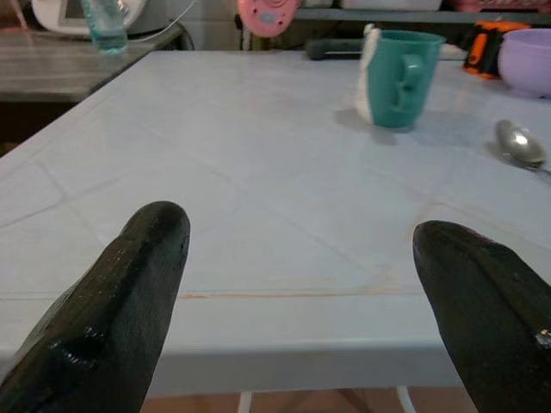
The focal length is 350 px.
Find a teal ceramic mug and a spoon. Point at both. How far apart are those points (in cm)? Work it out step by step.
Teal ceramic mug: at (399, 60), depth: about 32.2 cm
Spoon: at (521, 146), depth: about 31.7 cm
Difference in the image plane: about 13.7 cm
Depth difference = 32.2 - 31.7 = 0.5 cm
Total distance = sqrt(difference in the image plane^2 + depth difference^2) = sqrt(13.7^2 + 0.5^2) = 13.7 cm
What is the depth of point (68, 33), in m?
0.763
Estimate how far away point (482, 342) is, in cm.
7.0
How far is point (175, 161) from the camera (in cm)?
30.8
